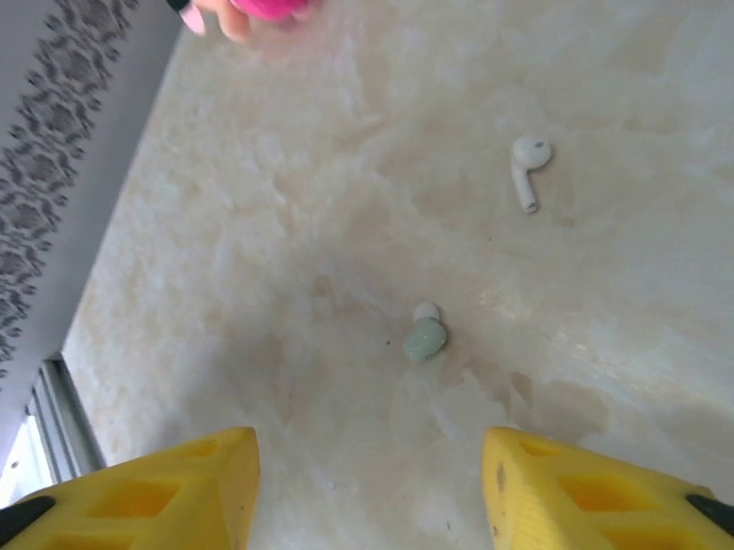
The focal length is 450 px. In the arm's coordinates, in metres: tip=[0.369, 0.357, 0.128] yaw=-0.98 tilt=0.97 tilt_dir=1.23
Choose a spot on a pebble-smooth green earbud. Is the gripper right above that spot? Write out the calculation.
Pebble-smooth green earbud: pixel (423, 337)
Going straight down, the gripper lands at: (561, 422)
Offset right in the picture ≈ -0.053 m
Offset up in the picture ≈ 0.037 m
Picture right, in the arm's axes = (cos(yaw), sin(yaw)) = (cos(-0.98), sin(-0.98)) = (0.557, -0.830)
Picture up, in the arm's axes = (-sin(yaw), cos(yaw)) = (0.830, 0.557)
Move = offset right * picture right + offset up * picture up = -0.053 * (0.557, -0.830) + 0.037 * (0.830, 0.557) = (0.001, 0.065) m
Target = tip + move = (0.369, 0.357) + (0.001, 0.065) = (0.370, 0.422) m
Length of the move = sqrt(0.001^2 + 0.065^2) = 0.065 m
Lined up (within 0.02 m)? 0.065 >= 0.02, so no
